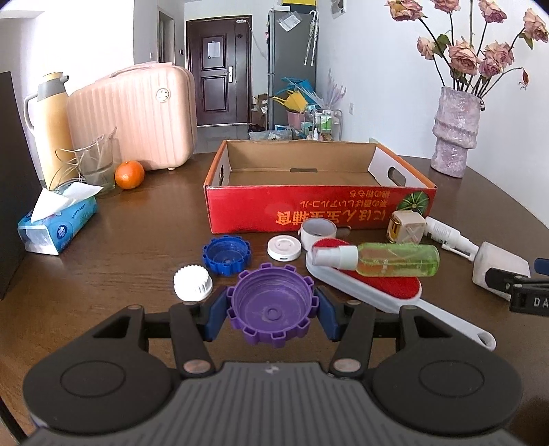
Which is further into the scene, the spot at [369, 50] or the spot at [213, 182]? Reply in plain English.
My answer is the spot at [369, 50].

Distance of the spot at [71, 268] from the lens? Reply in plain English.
It's 274 mm away.

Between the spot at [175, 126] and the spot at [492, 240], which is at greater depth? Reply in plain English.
I think the spot at [175, 126].

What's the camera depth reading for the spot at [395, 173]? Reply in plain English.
It's 442 mm away.

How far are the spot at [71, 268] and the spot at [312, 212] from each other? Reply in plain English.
Roughly 346 mm.

